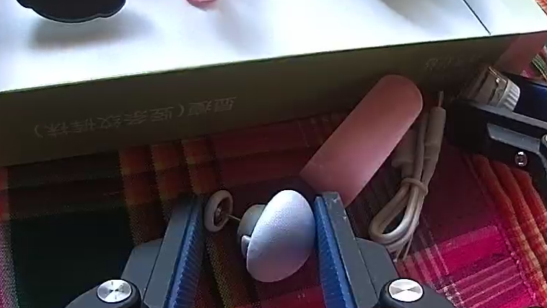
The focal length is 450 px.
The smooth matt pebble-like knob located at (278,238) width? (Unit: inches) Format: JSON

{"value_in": 0.8}

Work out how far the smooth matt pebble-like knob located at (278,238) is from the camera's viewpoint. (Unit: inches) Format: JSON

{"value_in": 4.2}

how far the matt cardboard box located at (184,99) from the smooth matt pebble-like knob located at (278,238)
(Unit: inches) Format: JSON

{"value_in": 1.8}

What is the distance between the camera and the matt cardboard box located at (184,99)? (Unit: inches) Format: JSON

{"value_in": 4.9}

